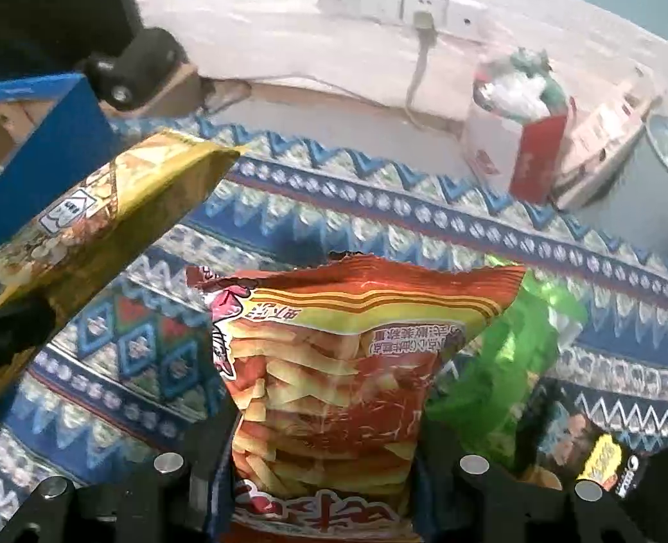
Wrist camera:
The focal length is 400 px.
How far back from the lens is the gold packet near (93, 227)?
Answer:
About 5.0 in
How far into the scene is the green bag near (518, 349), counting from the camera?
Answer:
About 7.9 in
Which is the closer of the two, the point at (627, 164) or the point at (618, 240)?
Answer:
The point at (618, 240)
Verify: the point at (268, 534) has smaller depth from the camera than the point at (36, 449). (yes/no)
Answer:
Yes
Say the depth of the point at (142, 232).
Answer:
About 5.8 in
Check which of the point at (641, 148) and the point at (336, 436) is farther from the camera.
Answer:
The point at (641, 148)
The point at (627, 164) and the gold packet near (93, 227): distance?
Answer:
About 33.2 in
